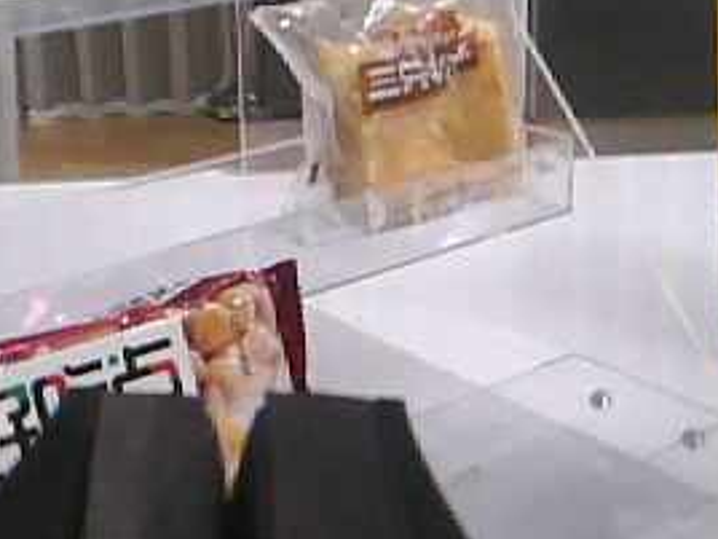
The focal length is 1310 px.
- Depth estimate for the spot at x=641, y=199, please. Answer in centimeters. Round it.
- 87 centimeters
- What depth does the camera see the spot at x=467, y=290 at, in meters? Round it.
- 0.73 meters
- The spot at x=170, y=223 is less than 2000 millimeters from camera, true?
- Yes
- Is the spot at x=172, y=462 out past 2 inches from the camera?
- Yes
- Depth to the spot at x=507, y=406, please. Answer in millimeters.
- 605 millimeters
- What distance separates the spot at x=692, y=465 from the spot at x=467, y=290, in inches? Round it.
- 8 inches
